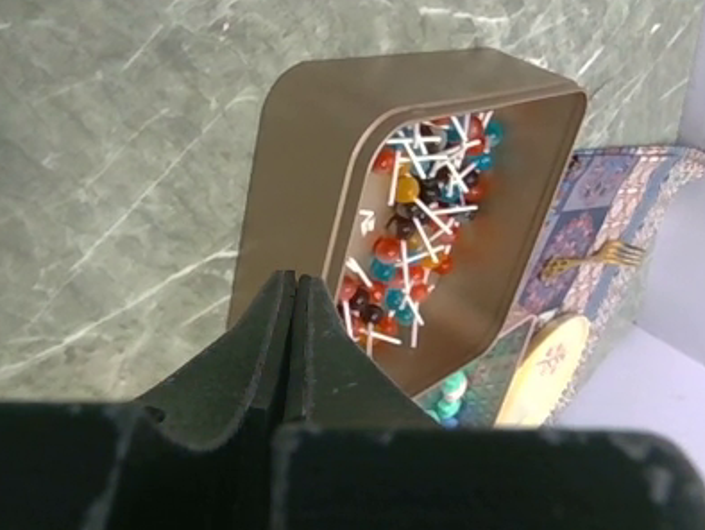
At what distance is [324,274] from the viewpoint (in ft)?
0.94

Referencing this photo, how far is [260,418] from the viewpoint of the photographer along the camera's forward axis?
7.7 centimetres

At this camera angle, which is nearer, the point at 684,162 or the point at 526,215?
the point at 526,215

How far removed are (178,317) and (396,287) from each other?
5.90 inches

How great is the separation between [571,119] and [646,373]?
0.79 m

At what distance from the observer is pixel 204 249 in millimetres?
307

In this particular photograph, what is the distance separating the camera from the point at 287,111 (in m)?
0.28

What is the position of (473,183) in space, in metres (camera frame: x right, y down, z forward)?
(0.073, -0.050, 0.424)

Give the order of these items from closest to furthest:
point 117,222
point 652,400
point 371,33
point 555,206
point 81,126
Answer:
1. point 81,126
2. point 117,222
3. point 371,33
4. point 555,206
5. point 652,400

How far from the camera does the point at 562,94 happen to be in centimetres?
34.7

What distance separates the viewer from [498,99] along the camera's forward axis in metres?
0.31

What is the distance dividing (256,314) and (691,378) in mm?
1070

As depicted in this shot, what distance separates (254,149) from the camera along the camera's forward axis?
0.30 m

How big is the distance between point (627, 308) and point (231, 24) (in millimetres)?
866

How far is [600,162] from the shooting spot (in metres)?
0.60

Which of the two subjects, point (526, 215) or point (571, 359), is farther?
point (571, 359)

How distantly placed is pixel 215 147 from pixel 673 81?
0.53m

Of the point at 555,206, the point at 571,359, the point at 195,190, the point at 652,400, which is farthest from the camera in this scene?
the point at 652,400

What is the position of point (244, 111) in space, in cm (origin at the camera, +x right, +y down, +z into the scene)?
(-4.4, -6.3, 28.1)

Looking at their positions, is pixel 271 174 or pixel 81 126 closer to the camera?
pixel 81 126

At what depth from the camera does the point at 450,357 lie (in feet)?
1.48

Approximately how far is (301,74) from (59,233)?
11.5 cm

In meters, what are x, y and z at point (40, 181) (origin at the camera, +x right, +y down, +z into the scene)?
(-0.105, -0.028, 0.231)
